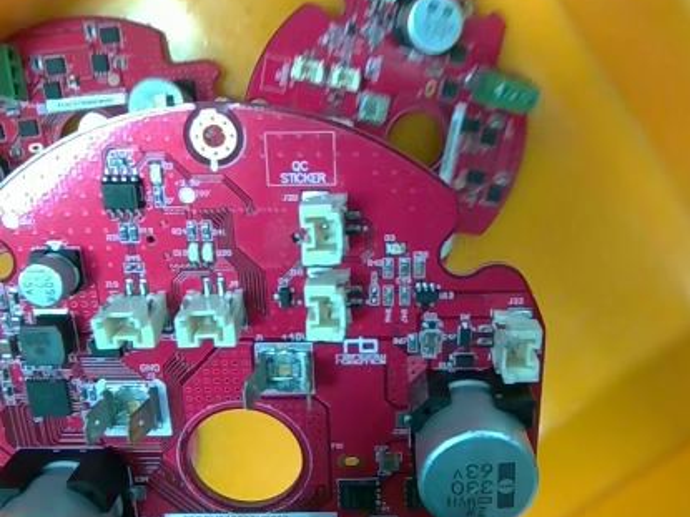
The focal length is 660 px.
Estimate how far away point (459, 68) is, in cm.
20.2
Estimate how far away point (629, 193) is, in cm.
22.7
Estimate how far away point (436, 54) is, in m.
0.20
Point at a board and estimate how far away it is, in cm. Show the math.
Position in the image: (369, 67)
Endpoints: (297, 10), (522, 149)
Apparent size = √((522 − 297)² + (149 − 10)²) = 264 px
True size ≈ 8.3 cm
Distance = focal length × true size ÷ apparent size = 660 × 8.3 ÷ 264 = 20.8 cm
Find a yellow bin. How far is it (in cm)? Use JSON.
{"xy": [655, 206], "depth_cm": 22.9}
